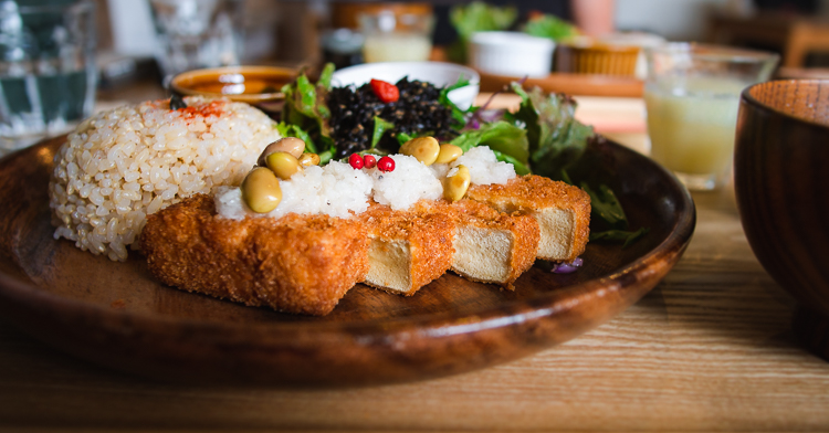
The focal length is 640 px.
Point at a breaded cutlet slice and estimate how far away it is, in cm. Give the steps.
Location: (255, 256)
Edge pixels: (143, 243), (366, 270)
Apparent size = √((366 − 143)² + (270 − 243)²) = 225 px
Actual size ≈ 7.5 cm
Depth = focal length × actual size ÷ apparent size = 640 × 7.5 ÷ 225 = 21.3 cm
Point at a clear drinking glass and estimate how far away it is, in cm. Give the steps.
Location: (699, 106)
Edge pixels: (682, 181), (712, 46)
Apparent size = √((712 − 682)² + (181 − 46)²) = 138 px
Actual size ≈ 7.3 cm
Depth = focal length × actual size ÷ apparent size = 640 × 7.3 ÷ 138 = 33.9 cm
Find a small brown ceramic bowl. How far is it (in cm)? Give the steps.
Location: (235, 83)
Edge pixels: (170, 83), (295, 76)
Apparent size = √((295 − 170)² + (83 − 76)²) = 125 px
Actual size ≈ 6.7 cm
Depth = focal length × actual size ÷ apparent size = 640 × 6.7 ÷ 125 = 34.3 cm
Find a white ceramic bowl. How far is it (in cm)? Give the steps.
Location: (415, 73)
Edge pixels: (334, 72), (480, 82)
Apparent size = √((480 − 334)² + (82 − 72)²) = 146 px
Actual size ≈ 8.8 cm
Depth = focal length × actual size ÷ apparent size = 640 × 8.8 ÷ 146 = 38.6 cm
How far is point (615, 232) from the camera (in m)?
0.246
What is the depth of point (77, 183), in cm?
24.7
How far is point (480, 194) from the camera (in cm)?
24.6
